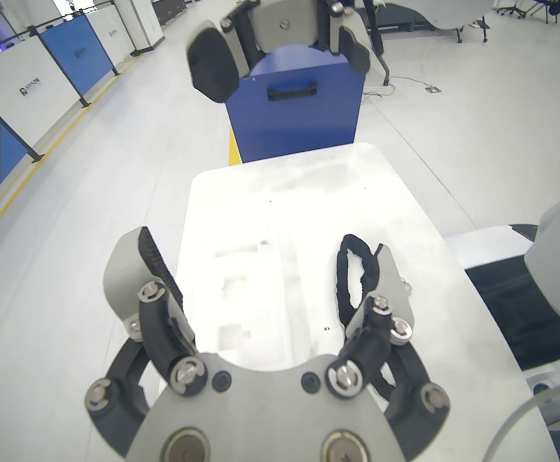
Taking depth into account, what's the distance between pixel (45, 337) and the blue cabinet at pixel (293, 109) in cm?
171.9 cm
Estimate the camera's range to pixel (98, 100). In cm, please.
323.3 cm
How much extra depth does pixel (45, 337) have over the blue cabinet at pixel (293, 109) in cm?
46.2 cm
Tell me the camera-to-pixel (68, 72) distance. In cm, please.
287.1 cm
